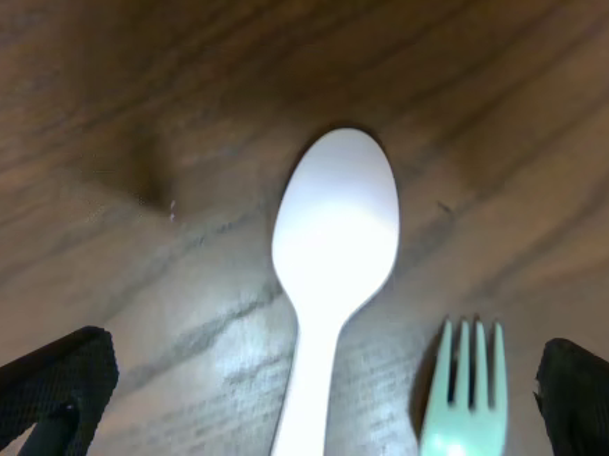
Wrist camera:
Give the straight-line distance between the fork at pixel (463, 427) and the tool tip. Distance from the claw tips to the fork at pixel (463, 427) is estimated at 65 millimeters.
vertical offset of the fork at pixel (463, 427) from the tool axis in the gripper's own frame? In the gripper's frame, the vertical correction needed to align with the fork at pixel (463, 427) is 45 millimeters down.
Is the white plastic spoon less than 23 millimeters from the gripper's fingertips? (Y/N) N
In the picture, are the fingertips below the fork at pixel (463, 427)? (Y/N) N.
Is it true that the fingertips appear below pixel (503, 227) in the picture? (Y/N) Y.
